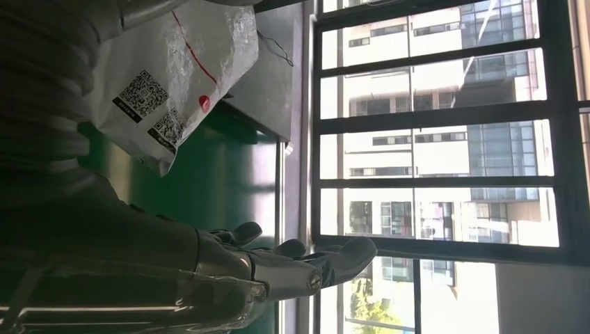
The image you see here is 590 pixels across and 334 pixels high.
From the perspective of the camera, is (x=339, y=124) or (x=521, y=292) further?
(x=339, y=124)

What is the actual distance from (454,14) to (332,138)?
1412mm

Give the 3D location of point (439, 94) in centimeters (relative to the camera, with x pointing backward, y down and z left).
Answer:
(-243.0, -62.5, -118.6)

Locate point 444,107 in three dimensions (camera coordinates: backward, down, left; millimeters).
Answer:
(-2404, -512, -1218)

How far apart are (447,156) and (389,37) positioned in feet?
3.805

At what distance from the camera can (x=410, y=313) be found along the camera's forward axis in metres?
2.366

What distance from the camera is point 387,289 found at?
96.78 inches

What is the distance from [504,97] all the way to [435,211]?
100.4 cm

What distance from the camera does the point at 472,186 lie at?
7.479 ft

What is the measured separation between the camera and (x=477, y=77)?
232.0 centimetres

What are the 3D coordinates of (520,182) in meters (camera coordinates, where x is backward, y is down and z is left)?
(-2.150, 0.086, -1.640)

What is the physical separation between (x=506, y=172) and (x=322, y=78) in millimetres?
1722

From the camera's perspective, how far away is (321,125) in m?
2.824

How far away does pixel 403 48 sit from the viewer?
101.36 inches

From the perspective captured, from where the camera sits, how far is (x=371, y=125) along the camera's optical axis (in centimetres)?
262.5

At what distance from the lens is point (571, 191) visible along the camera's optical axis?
1989 millimetres

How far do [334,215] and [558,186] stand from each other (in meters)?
1.618

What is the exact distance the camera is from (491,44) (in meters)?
2.289

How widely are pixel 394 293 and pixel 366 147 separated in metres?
1.247
